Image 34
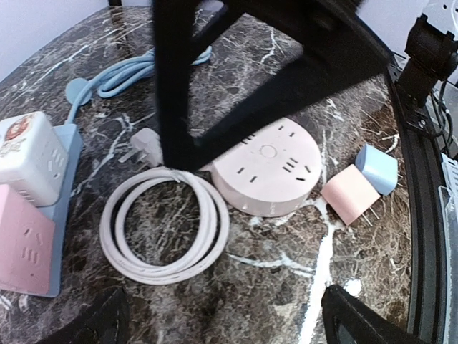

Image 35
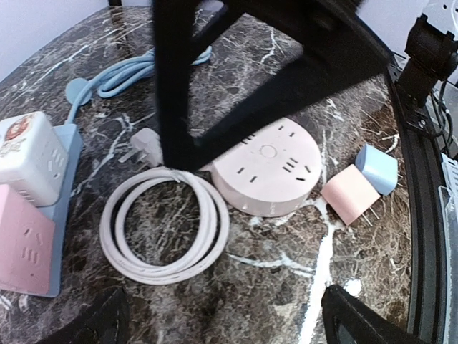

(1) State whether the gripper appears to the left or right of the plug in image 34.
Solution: right
